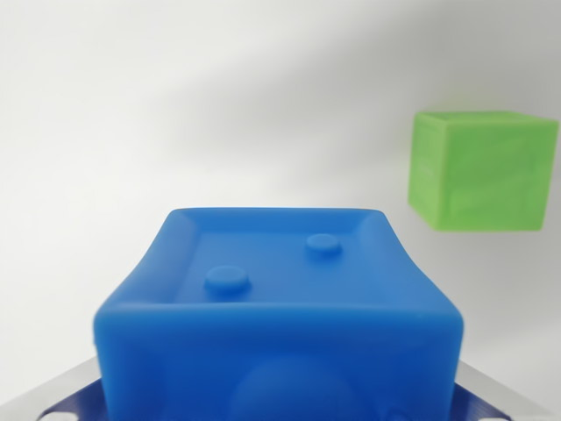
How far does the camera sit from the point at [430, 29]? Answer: 9.5 inches.
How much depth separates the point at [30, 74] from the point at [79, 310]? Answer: 1.7 inches.
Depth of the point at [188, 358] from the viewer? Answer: 2.9 inches.
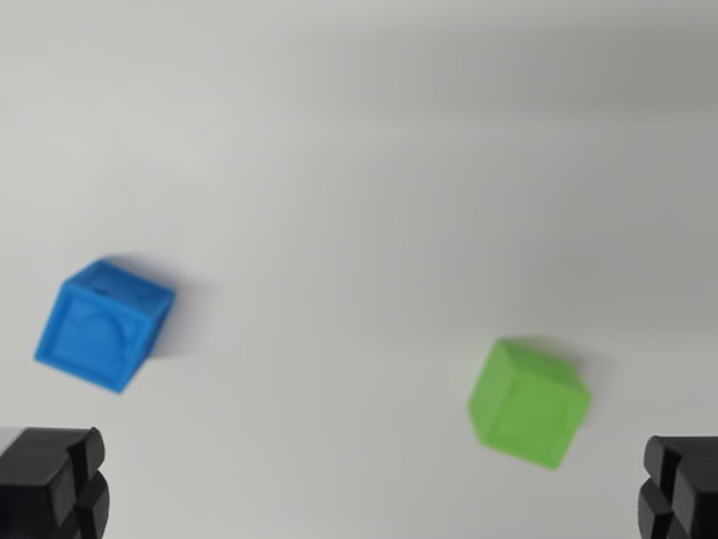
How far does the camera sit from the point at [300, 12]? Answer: 15.9 inches.
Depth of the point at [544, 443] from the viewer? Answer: 16.6 inches.
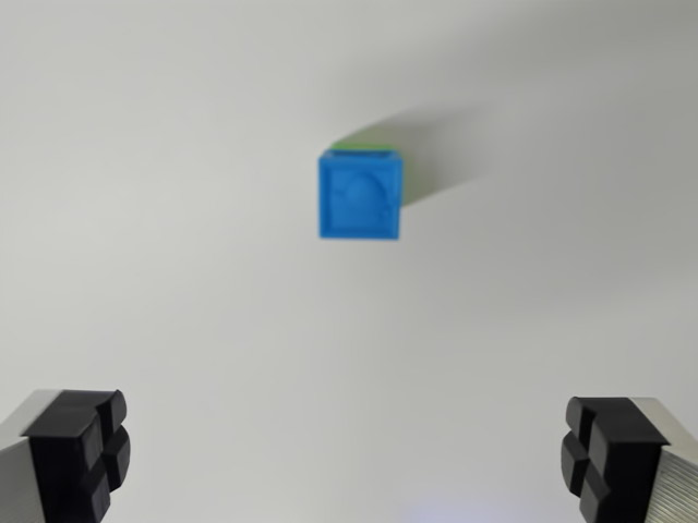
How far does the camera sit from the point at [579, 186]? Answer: 17.8 inches.
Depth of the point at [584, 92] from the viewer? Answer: 17.0 inches.
